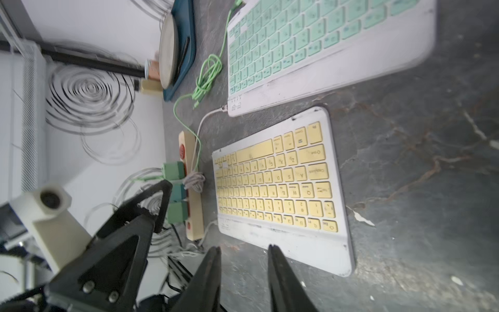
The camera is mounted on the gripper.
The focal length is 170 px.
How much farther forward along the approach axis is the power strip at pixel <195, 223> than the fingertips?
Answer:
23.7 cm
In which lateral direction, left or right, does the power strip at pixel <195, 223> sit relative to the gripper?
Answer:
left
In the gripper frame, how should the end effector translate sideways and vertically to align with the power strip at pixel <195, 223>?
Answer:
left: 11.9 cm / down: 22.9 cm
